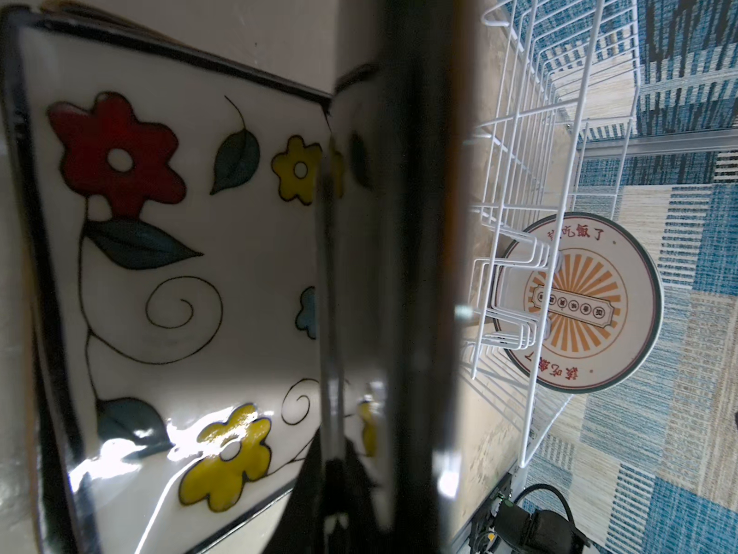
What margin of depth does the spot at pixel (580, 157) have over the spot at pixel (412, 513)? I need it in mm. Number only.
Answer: 733
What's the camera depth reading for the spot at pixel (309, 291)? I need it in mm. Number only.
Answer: 188
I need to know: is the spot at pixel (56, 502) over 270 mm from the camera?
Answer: no
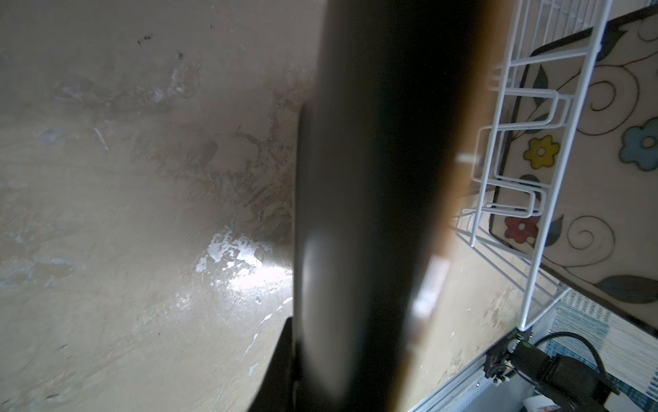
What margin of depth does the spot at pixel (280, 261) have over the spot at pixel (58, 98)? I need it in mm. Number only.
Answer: 84
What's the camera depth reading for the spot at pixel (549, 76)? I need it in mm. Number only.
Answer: 248
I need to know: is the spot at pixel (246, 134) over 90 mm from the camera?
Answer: yes
